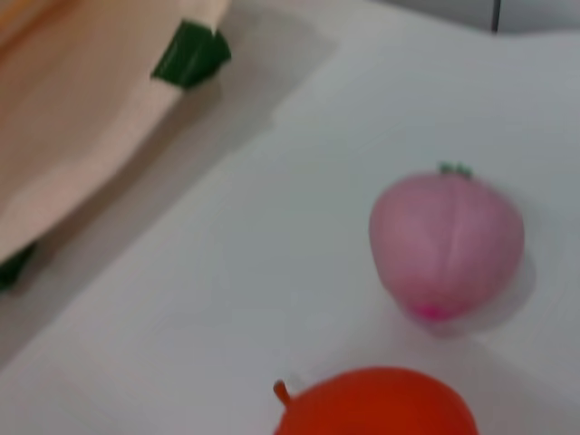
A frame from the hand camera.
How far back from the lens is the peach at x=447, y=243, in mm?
223 mm from the camera.
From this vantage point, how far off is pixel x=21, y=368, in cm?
28.7 cm from the camera.
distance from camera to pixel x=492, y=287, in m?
About 0.228 m from the camera.
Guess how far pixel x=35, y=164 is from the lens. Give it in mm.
Looks like 337 mm.
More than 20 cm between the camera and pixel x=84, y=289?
Yes
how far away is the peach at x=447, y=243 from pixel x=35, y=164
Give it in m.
It's about 0.251 m.
